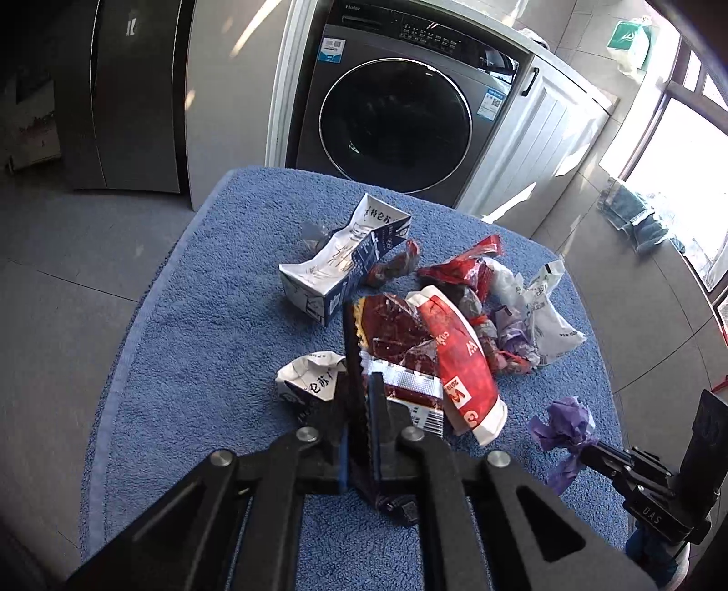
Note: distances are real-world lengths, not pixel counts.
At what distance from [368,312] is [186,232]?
241 mm

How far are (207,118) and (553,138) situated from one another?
1.20 metres

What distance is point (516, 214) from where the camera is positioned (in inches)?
39.08

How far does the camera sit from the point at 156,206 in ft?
3.03

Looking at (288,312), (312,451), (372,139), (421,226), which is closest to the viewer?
(312,451)

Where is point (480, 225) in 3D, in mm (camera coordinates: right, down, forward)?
(195, -131, 407)

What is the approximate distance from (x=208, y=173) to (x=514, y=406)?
42.87 inches

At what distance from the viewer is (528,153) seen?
2.518ft

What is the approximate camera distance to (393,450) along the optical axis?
74 mm

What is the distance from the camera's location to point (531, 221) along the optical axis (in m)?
1.00

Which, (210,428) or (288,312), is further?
(288,312)

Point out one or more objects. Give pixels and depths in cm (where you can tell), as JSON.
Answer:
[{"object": "red-and-white bag", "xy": [459, 359], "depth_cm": 19.7}, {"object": "small crumpled carton", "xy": [309, 377], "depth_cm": 17.9}, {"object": "dark red foil snack wrapper", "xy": [391, 332], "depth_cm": 14.2}, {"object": "dark fridge", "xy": [132, 91]}, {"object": "white cabinet", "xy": [546, 136], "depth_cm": 69.6}, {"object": "blue towel-covered table", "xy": [204, 318], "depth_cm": 20.9}]

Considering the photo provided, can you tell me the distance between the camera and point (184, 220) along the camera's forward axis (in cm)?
91.8

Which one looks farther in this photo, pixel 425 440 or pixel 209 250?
pixel 209 250

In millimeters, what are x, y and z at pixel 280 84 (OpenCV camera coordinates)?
(-236, -663, 613)

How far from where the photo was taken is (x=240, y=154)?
77.4 centimetres

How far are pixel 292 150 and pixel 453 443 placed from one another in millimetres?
986

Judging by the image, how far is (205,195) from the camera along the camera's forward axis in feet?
2.94
